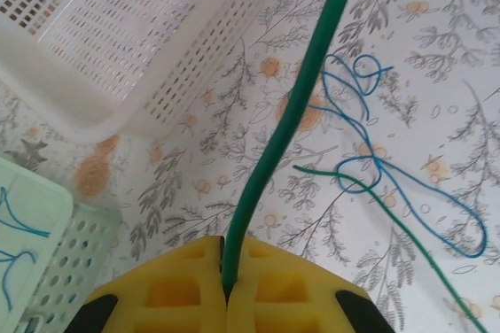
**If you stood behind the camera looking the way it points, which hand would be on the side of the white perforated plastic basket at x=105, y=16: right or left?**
Left

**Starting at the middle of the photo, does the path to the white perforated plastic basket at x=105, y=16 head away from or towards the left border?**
Towards

